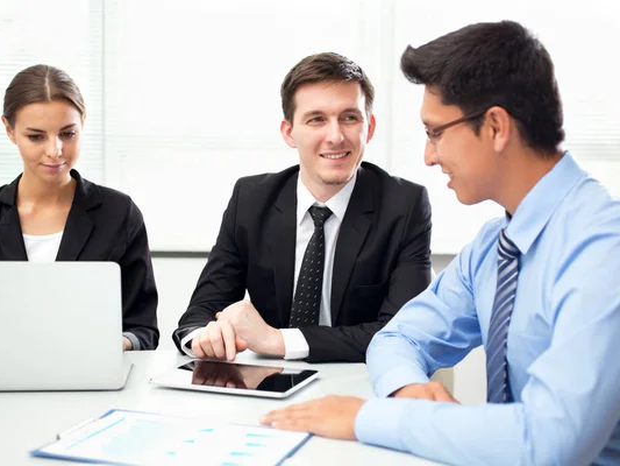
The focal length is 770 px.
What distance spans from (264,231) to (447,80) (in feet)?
3.71

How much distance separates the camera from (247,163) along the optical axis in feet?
12.7

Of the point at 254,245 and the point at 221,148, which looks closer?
the point at 254,245

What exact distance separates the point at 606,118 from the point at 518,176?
2.67 meters

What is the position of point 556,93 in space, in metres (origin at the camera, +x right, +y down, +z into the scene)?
(0.47, -0.27, 1.48)

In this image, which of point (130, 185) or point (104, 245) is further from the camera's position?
point (130, 185)

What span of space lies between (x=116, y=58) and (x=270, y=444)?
295cm

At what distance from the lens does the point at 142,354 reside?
201cm

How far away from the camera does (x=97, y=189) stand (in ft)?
8.96

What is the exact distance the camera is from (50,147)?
2529 millimetres

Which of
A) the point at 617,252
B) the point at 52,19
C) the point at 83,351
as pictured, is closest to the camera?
the point at 617,252

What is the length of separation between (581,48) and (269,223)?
86.0 inches

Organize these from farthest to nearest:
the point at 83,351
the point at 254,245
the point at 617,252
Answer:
the point at 254,245 > the point at 83,351 > the point at 617,252

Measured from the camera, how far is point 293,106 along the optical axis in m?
2.58

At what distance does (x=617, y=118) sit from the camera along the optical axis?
3.90 m

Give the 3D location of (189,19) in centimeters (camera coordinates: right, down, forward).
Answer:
(-60, -105, 380)

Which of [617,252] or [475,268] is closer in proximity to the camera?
[617,252]

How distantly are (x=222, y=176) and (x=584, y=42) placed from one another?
1.93 m

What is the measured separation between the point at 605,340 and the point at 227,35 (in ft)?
9.85

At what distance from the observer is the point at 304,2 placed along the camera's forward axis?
3809 mm

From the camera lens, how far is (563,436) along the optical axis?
45.6 inches

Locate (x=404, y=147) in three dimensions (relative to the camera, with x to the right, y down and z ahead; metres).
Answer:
(0.47, -0.43, 3.89)

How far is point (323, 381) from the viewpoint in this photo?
174 cm
